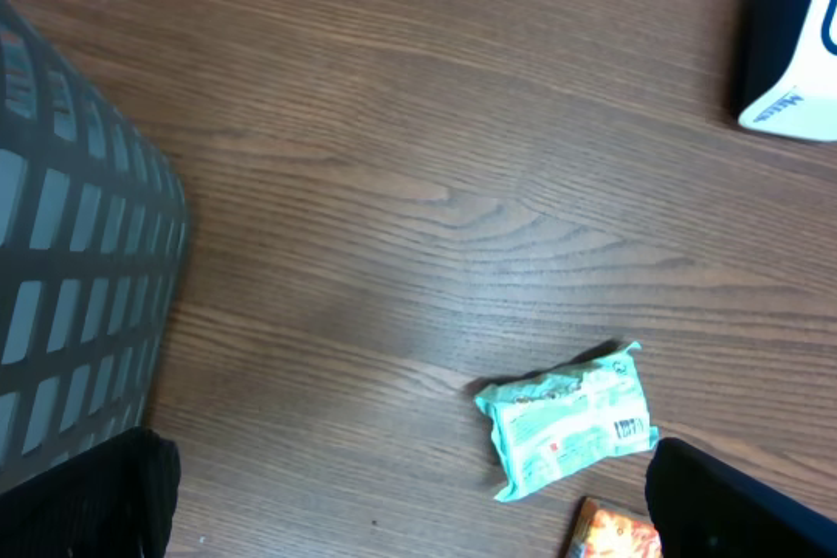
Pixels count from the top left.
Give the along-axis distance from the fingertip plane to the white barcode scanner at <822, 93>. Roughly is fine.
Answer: 260mm.
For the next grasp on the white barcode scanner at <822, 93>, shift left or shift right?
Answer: Right.
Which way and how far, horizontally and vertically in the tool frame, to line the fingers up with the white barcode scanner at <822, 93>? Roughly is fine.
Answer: 257mm right, then 40mm up.
